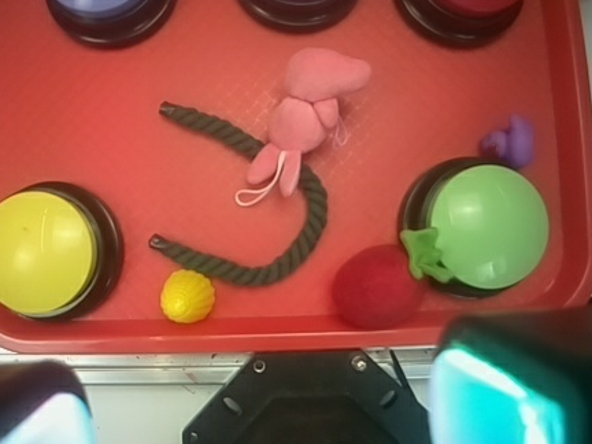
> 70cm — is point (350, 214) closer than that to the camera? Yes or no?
yes
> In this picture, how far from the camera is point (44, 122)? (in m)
0.278m
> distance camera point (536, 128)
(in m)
0.306m
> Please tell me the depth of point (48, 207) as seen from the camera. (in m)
0.246m
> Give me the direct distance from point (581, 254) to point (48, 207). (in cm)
33.0cm
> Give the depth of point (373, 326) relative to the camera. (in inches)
10.5in
